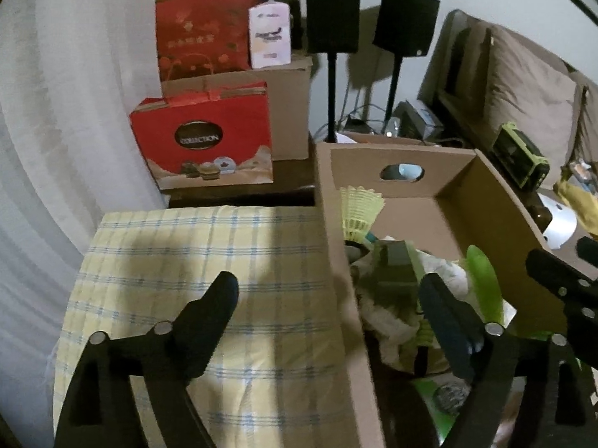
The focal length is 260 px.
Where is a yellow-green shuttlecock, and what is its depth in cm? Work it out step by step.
Position in the image: (361, 205)
Endpoints: (361, 186), (364, 238)
Size in the image = √((364 - 361)² + (238 - 186)²) = 52 px
Actual size ≈ 5.9 cm
Depth = focal length · actual size / size in the image = 260 · 5.9 / 52 = 29.5 cm
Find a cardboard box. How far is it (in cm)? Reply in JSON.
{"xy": [289, 82], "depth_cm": 54.6}
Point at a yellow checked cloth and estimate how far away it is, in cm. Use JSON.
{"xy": [271, 397], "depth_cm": 18.1}
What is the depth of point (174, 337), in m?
0.062
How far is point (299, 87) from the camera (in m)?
0.557
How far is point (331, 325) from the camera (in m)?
0.238
